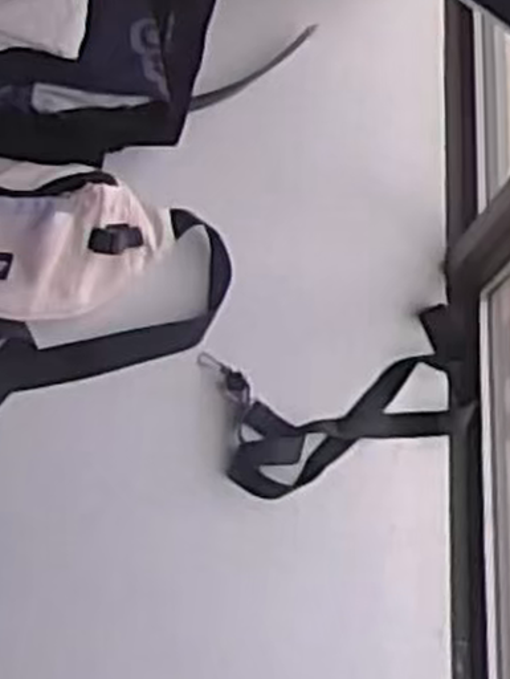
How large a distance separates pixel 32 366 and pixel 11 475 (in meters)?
0.103

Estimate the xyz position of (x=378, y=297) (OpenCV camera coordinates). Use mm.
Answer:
(124, -43, 1042)

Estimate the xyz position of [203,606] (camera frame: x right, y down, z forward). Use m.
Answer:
(-0.048, 0.239, 0.970)

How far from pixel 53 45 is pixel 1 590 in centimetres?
49.4

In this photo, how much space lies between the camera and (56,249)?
3.136 feet

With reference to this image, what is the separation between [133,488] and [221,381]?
5.06 inches

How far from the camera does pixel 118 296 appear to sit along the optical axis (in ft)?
3.269

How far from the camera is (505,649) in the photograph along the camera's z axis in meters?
0.996

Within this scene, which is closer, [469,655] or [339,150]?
[469,655]

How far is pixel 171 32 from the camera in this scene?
104.0cm

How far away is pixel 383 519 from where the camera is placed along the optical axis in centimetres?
99.8

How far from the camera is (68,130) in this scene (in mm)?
987

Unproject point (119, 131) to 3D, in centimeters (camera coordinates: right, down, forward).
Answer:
(-13.4, -20.4, 99.3)

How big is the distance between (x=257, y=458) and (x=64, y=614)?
22.0cm

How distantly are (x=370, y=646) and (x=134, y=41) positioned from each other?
0.615 m

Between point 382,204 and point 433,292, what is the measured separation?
110 millimetres

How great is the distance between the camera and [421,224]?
105.9cm

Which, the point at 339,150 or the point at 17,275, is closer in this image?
the point at 17,275

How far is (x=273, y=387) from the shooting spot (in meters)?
1.011

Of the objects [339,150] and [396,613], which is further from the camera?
[339,150]

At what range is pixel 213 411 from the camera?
98.7cm
